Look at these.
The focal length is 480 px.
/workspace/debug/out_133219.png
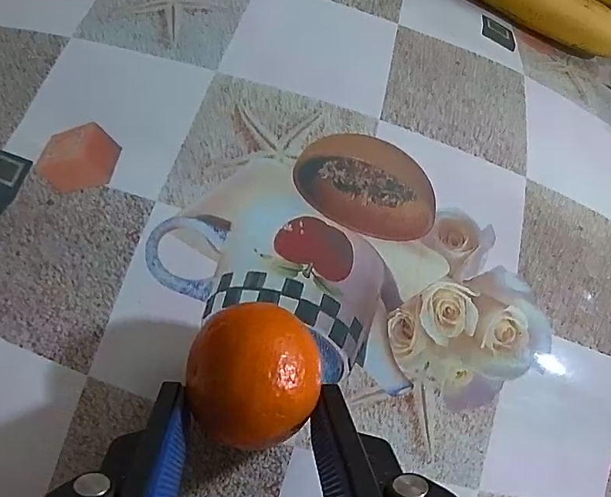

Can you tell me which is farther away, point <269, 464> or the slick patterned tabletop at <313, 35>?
slick patterned tabletop at <313, 35>

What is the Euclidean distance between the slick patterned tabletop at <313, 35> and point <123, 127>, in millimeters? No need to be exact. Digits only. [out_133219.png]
91

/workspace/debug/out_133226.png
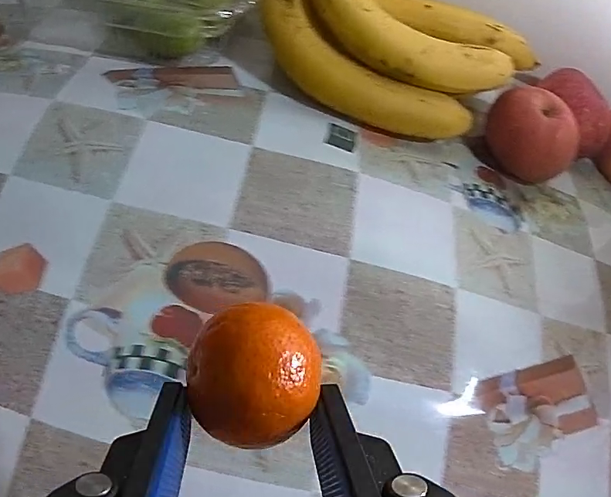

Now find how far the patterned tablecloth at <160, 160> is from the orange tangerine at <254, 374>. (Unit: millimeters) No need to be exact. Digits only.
195

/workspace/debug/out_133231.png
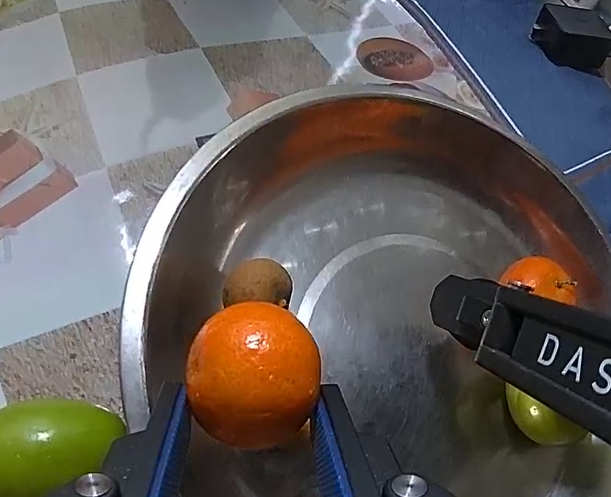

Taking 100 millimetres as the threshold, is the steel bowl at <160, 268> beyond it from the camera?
yes

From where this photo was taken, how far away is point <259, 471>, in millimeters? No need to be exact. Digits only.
154

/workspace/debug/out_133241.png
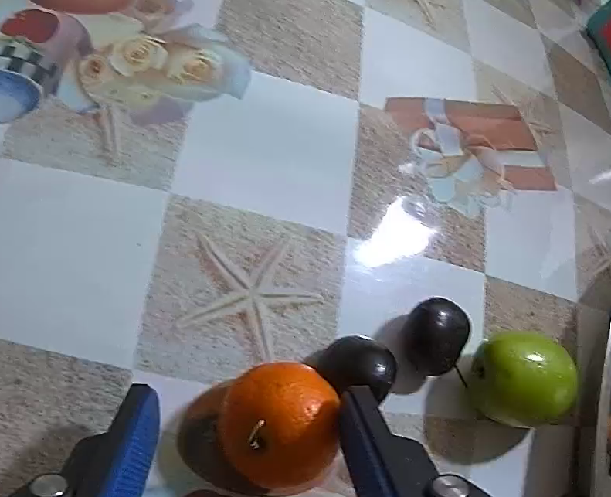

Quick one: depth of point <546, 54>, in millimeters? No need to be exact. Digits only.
269

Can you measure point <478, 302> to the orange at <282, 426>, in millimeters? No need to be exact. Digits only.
110

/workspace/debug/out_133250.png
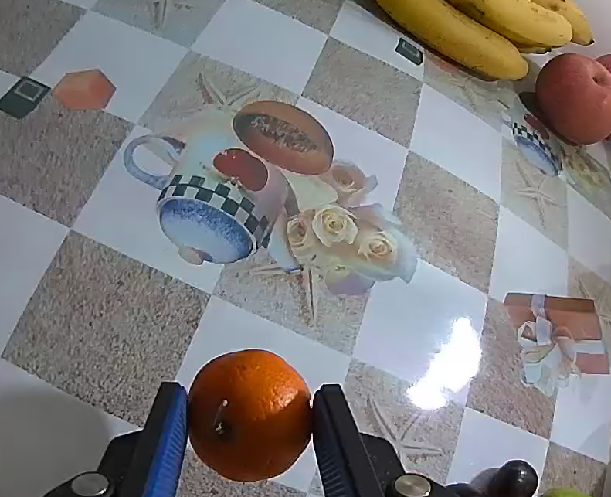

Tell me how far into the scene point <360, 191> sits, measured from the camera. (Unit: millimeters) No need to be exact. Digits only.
240

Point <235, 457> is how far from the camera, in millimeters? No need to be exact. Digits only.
114

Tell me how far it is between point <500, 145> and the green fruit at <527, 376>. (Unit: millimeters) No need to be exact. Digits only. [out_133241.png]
120

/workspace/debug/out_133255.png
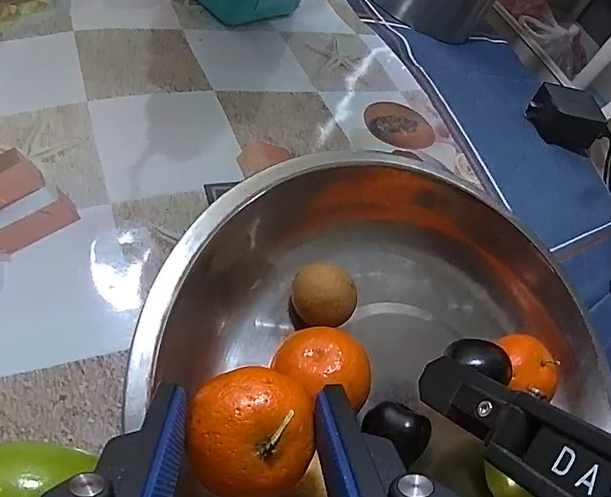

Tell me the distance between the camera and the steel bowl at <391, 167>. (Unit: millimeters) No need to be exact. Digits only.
214

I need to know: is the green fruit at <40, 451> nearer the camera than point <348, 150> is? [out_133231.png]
yes

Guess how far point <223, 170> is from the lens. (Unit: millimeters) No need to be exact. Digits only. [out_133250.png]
217

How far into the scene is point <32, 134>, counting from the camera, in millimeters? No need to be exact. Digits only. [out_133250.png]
191

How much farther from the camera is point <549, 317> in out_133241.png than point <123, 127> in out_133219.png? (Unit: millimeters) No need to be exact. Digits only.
43

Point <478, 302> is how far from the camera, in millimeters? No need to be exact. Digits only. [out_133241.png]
190

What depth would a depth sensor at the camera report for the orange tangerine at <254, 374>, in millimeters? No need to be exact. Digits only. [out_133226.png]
99

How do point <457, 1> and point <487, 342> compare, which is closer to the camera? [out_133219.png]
point <487, 342>

